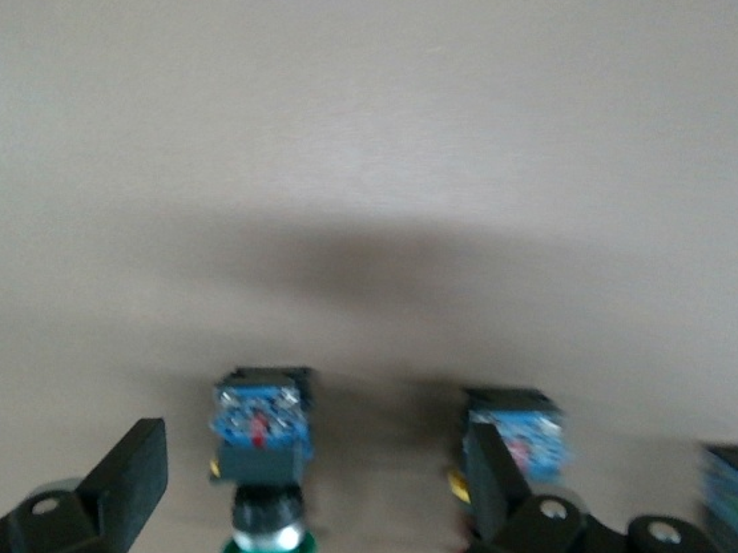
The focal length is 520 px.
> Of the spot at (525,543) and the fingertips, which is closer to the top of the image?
The fingertips are closer to the top edge than the spot at (525,543).
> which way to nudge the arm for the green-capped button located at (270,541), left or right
Left for the green-capped button located at (270,541).
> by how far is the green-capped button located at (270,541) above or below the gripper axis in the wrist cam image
A correction of 6.0 centimetres down.
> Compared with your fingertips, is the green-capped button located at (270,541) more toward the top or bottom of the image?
The green-capped button located at (270,541) is closer to the bottom edge than the fingertips.
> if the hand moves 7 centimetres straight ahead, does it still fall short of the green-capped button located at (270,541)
No
